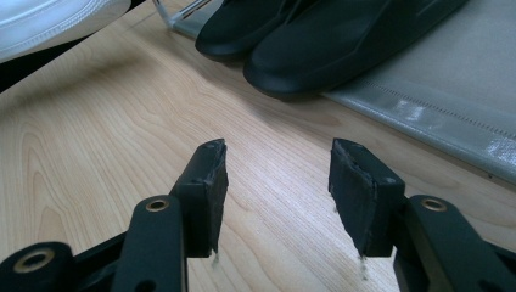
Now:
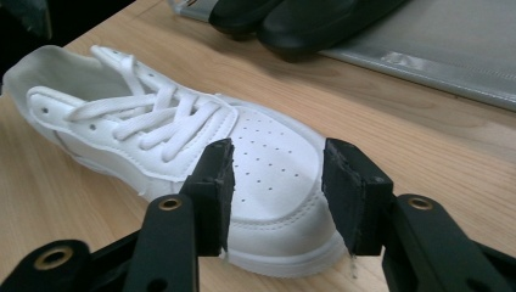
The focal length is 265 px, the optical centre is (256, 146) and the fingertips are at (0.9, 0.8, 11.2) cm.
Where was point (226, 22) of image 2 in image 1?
[212, 48]
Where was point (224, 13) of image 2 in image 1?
[212, 36]
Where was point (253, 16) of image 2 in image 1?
[243, 44]
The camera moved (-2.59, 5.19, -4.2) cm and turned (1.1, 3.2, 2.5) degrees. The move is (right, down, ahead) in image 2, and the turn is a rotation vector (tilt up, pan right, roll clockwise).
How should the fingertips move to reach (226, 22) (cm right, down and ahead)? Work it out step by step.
Match in image 1: (212, 48)
Lens distortion: small
Without the rotation = (212, 48) rotated by (-1.1, -3.2, -2.5) degrees = (193, 55)
Parallax in x = 193 - 226 = -33 px
Pixels from centre = 193 - 256 = -63 px
Depth = (focal length · move right - pixels from centre · move ahead) / parallax = (265 · (-2.59) - (-63) · (-4.2)) / (-33) = (-686.35 - 264.6) / (-33) = -950.95 / (-33) = 28.8 cm
Right of the camera = (x - centre x) · depth / focal length = (226 - 256) · 28.8 / 265 = -3.3 cm
Down from the camera = (y - centre y) · depth / focal length = (22 - 146) · 28.8 / 265 = -13.5 cm
From the fingertips = (right, down, depth) - fingertips = (-3.3, -13.5, 28.8) - (0.9, 0.8, 11.2) = (-4.2, -14.3, 17.6) cm
Between the fingers? no
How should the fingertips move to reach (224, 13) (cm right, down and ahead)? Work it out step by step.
Match in image 1: (212, 36)
Lens distortion: small
Without the rotation = (212, 36) rotated by (-1.1, -3.2, -2.5) degrees = (192, 43)
Parallax in x = 192 - 224 = -32 px
Pixels from centre = 192 - 256 = -64 px
Depth = (focal length · move right - pixels from centre · move ahead) / parallax = (265 · (-2.59) - (-64) · (-4.2)) / (-32) = (-686.35 - 268.8) / (-32) = -955.15 / (-32) = 29.8 cm
Right of the camera = (x - centre x) · depth / focal length = (224 - 256) · 29.8 / 265 = -3.6 cm
Down from the camera = (y - centre y) · depth / focal length = (13 - 146) · 29.8 / 265 = -15.0 cm
From the fingertips = (right, down, depth) - fingertips = (-3.6, -15.0, 29.8) - (0.9, 0.8, 11.2) = (-4.5, -15.8, 18.6) cm
Between the fingers? no
